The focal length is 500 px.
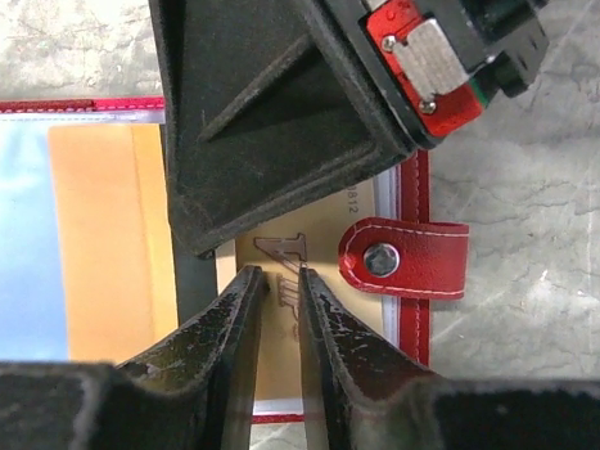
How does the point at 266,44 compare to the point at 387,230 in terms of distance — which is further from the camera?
the point at 387,230

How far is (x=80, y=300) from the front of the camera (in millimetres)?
156

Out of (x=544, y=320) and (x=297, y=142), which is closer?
(x=297, y=142)

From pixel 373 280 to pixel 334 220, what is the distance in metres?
0.02

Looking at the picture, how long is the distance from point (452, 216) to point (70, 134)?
0.397ft

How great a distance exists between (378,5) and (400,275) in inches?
3.93

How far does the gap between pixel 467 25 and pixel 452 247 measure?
0.10 meters

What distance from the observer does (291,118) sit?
0.10 metres

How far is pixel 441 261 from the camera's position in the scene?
15.5 centimetres

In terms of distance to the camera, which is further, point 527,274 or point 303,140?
point 527,274

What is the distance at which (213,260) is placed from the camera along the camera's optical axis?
6.05 inches

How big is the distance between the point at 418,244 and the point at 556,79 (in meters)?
0.07

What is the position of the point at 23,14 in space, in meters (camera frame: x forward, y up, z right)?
(0.150, 0.065, -0.085)

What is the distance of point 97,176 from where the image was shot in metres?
0.15

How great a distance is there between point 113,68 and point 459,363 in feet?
0.47

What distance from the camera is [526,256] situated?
0.533 ft

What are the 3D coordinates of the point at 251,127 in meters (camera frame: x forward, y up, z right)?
(0.108, 0.021, -0.011)

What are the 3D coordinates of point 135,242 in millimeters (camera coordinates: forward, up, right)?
(154, -5, -51)

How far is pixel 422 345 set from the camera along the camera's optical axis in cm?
16.4

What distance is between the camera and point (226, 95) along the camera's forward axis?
0.350 ft

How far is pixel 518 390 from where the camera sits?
35mm
